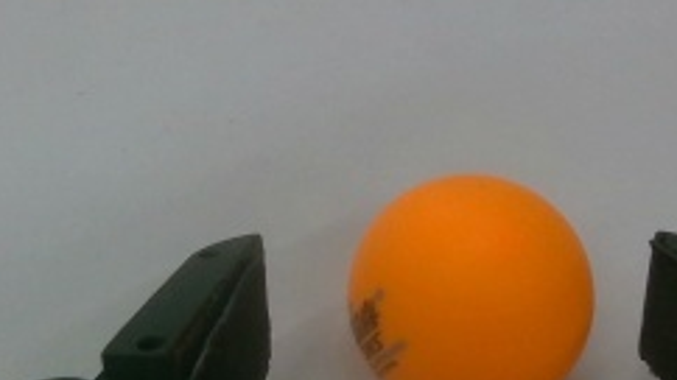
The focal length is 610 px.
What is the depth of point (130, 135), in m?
0.146
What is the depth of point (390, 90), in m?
0.161
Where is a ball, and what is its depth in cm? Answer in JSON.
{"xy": [468, 280], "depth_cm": 8.6}
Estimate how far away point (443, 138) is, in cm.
15.2
